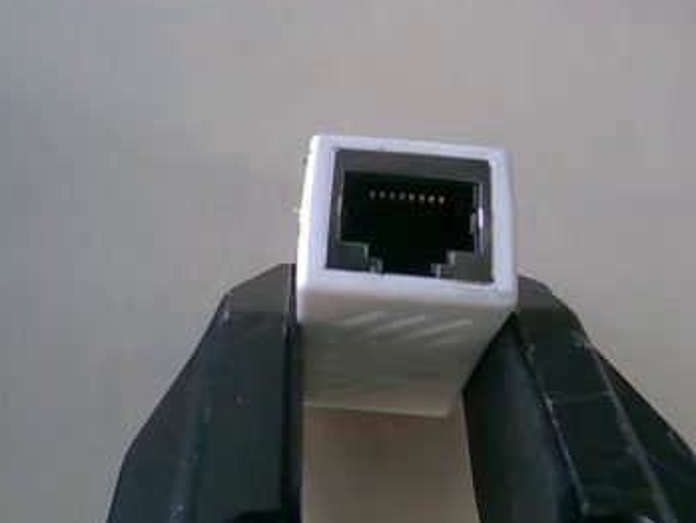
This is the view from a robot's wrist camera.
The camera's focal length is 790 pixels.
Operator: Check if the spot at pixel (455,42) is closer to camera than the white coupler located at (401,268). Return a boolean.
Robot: false
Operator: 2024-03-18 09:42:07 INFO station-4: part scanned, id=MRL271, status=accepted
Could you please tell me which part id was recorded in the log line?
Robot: The recorded part id is MRL271.
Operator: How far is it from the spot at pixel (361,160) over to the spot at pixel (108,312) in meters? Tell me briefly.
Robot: approx 0.044 m
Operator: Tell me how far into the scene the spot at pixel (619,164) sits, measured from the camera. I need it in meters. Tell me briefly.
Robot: That's 0.120 m.
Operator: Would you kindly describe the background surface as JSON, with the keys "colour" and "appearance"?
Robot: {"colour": "light greyish beige", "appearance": "plain and smooth"}
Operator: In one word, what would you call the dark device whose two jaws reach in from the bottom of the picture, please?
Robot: Gripper
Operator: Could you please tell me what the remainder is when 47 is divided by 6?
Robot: The remainder is 5.
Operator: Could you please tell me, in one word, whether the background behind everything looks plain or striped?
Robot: Plain
